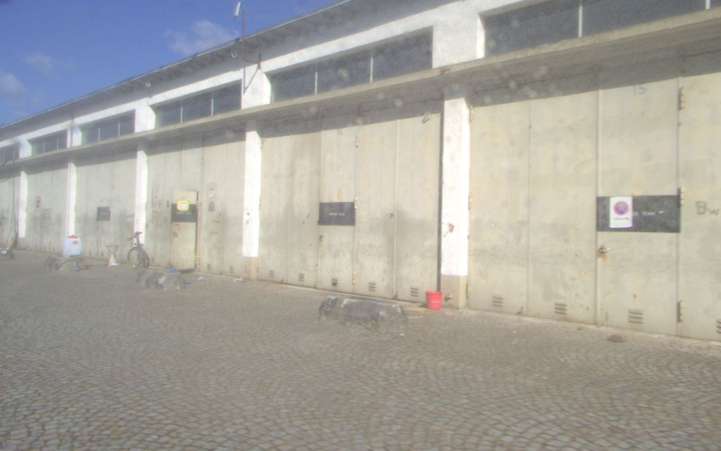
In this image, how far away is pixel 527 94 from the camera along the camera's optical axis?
8.28 metres

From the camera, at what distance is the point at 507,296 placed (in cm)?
846

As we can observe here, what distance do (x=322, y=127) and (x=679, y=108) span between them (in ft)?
23.2

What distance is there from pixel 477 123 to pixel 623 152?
8.15 ft

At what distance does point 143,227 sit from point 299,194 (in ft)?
24.8

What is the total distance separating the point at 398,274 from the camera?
10.1 m

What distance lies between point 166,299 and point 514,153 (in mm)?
6752

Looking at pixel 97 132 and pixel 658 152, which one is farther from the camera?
pixel 97 132

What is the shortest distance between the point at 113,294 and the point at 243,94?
5.52m

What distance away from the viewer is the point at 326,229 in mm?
11578

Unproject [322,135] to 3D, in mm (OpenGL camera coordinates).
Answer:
(-809, 1871, -11731)

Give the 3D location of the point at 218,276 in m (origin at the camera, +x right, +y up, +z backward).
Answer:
(-3.59, -1.24, -14.22)

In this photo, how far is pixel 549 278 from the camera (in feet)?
26.1

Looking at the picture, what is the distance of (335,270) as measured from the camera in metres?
11.3

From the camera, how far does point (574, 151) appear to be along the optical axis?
7.75 m

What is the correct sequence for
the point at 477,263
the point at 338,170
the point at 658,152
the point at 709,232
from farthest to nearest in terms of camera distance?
the point at 338,170 → the point at 477,263 → the point at 658,152 → the point at 709,232

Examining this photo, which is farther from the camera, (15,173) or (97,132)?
(15,173)

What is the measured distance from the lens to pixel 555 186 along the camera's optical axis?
26.0ft

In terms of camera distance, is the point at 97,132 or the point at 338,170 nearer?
the point at 338,170

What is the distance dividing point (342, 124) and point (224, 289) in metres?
4.23

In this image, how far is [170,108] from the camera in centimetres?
1673

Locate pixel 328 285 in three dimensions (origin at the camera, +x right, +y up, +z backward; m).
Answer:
(-0.64, -1.19, -11.43)

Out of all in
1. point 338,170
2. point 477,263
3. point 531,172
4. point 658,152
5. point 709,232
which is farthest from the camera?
point 338,170
